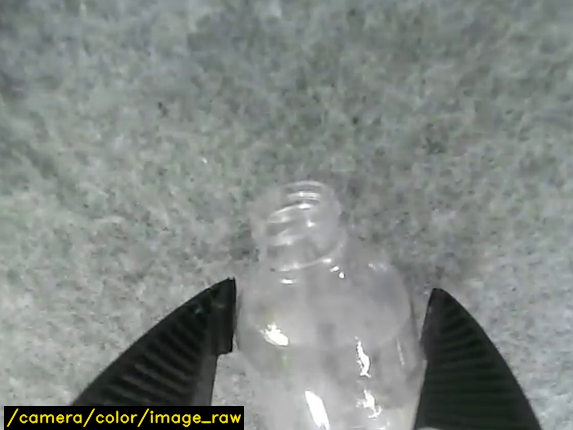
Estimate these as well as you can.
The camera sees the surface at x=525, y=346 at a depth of 0.136 m.
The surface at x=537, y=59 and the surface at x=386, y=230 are 0.051 m apart.
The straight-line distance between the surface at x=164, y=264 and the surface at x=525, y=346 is 0.108 m.
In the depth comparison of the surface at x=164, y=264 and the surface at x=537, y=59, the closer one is the surface at x=537, y=59.
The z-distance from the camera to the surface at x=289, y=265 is 0.120 m.
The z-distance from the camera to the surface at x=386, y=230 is 0.122 m.
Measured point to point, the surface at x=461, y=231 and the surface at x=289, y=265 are 0.046 m apart.
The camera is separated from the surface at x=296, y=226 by 0.115 m.
